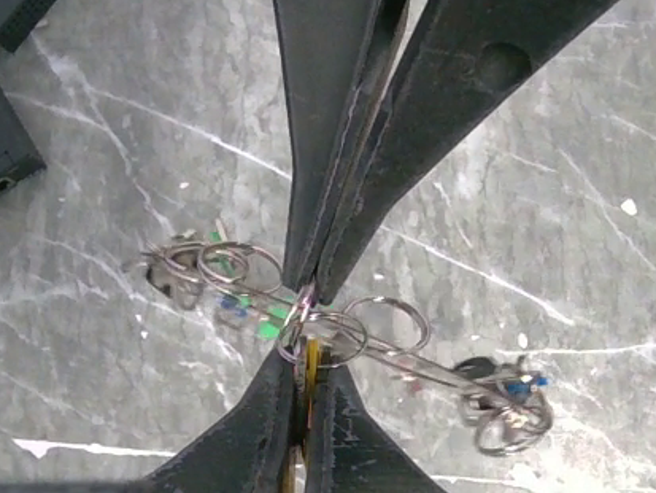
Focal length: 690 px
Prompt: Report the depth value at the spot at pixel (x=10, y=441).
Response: The spot at pixel (x=10, y=441) sits about 0.40 m away.

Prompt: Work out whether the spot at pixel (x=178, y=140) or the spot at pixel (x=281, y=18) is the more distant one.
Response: The spot at pixel (x=178, y=140) sits farther back.

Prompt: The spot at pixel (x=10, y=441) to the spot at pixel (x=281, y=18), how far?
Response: I get 0.38 m.

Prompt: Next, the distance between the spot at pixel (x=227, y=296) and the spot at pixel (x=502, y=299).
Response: 0.17 m or so.

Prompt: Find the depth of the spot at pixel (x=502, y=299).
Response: Roughly 0.41 m from the viewpoint.

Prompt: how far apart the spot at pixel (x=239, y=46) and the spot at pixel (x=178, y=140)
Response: Around 0.07 m.

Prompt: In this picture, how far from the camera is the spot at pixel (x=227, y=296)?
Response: About 0.41 m from the camera.

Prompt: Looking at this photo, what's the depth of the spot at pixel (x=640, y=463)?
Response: Its depth is about 0.40 m.

